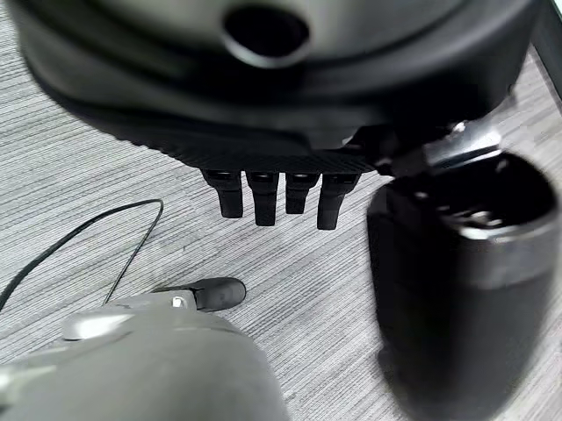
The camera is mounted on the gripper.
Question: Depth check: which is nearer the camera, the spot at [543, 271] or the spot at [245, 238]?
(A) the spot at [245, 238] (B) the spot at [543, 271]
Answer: B

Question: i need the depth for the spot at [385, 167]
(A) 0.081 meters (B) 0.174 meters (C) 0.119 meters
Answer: A

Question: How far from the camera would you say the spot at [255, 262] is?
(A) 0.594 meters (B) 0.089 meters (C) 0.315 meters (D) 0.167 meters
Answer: A

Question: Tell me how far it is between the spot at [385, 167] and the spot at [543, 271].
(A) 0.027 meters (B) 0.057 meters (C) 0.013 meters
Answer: B

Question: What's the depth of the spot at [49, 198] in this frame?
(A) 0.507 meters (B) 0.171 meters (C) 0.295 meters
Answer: A

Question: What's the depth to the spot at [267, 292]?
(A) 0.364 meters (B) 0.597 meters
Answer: B

